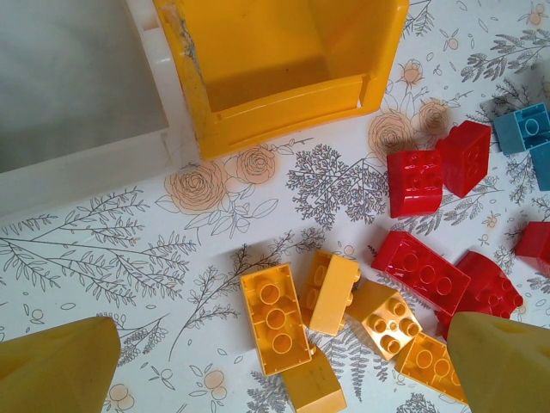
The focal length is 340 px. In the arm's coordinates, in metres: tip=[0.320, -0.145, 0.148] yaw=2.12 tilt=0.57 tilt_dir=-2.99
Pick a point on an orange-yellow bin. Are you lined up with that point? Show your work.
Orange-yellow bin: pixel (275, 107)
Going straight down, the gripper lands at: (235, 274)
Offset right in the picture ≈ 0.018 m
Offset up in the picture ≈ 0.097 m
Picture right, in the arm's axes = (cos(yaw), sin(yaw)) = (cos(2.12), sin(2.12)) = (-0.522, 0.853)
Picture up, in the arm's axes = (-sin(yaw), cos(yaw)) = (-0.853, -0.522)
Move = offset right × picture right + offset up × picture up = 0.018 × (-0.522, 0.853) + 0.097 × (-0.853, -0.522) = (-0.092, -0.035) m
Target = tip + move = (0.320, -0.145) + (-0.092, -0.035) = (0.228, -0.180) m
Distance to move = √((-0.092)² + (-0.035)²) = 0.098 m
Lined up (within 0.02 m)? 0.098 ≥ 0.02, so no
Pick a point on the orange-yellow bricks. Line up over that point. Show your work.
Orange-yellow bricks: pixel (275, 318)
Going straight down, the gripper lands at: (235, 274)
Offset right in the picture ≈ 0.023 m
Offset up in the picture ≈ -0.026 m
Picture right, in the arm's axes = (cos(yaw), sin(yaw)) = (cos(2.12), sin(2.12)) = (-0.522, 0.853)
Picture up, in the arm's axes = (-sin(yaw), cos(yaw)) = (-0.853, -0.522)
Move = offset right × picture right + offset up × picture up = 0.023 × (-0.522, 0.853) + (-0.026) × (-0.853, -0.522) = (0.010, 0.033) m
Target = tip + move = (0.320, -0.145) + (0.010, 0.033) = (0.330, -0.112) m
Distance to move = √(0.010² + 0.033²) = 0.034 m
Already lined up (within 0.02 m)? 0.034 ≥ 0.02, so no
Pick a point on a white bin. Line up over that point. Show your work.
White bin: pixel (86, 168)
Going straight down, the gripper lands at: (235, 274)
Offset right in the picture ≈ -0.080 m
Offset up in the picture ≈ 0.062 m
Picture right, in the arm's axes = (cos(yaw), sin(yaw)) = (cos(2.12), sin(2.12)) = (-0.522, 0.853)
Picture up, in the arm's axes = (-sin(yaw), cos(yaw)) = (-0.853, -0.522)
Move = offset right × picture right + offset up × picture up = -0.080 × (-0.522, 0.853) + 0.062 × (-0.853, -0.522) = (-0.011, -0.101) m
Target = tip + move = (0.320, -0.145) + (-0.011, -0.101) = (0.309, -0.246) m
Distance to move = √((-0.011)² + (-0.101)²) = 0.102 m
Already lined up (within 0.02 m)? 0.102 ≥ 0.02, so no
